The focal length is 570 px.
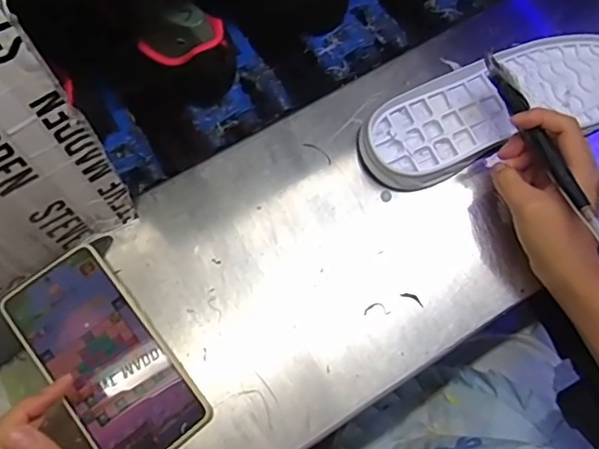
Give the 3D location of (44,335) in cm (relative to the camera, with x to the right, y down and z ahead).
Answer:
(-19.1, 8.3, 43.4)

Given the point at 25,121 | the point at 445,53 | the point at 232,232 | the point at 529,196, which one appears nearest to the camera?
the point at 25,121

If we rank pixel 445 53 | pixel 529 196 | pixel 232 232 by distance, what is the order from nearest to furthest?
pixel 529 196
pixel 232 232
pixel 445 53

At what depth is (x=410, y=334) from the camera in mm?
454

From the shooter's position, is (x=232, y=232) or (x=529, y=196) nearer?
(x=529, y=196)

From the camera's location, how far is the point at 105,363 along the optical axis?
0.431m

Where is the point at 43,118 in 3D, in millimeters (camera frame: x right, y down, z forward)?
(-151, -63, 336)

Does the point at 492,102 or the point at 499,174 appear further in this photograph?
the point at 492,102

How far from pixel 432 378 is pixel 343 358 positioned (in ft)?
0.605

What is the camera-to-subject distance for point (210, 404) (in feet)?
1.432

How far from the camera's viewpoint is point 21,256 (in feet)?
1.417

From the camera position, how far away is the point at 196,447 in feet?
1.404

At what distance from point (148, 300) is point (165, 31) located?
22.6cm

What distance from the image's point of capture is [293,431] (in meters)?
0.433

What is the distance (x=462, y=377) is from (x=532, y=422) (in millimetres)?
73

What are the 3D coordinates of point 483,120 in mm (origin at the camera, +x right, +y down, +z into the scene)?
(162, -93, 500)

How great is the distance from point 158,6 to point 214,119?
117 millimetres

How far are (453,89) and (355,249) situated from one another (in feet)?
0.569

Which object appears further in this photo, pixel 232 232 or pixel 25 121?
pixel 232 232

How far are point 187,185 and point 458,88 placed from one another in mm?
256

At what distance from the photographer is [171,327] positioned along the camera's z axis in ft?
1.487

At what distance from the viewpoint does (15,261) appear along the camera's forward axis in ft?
1.423

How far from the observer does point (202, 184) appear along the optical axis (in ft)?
1.596
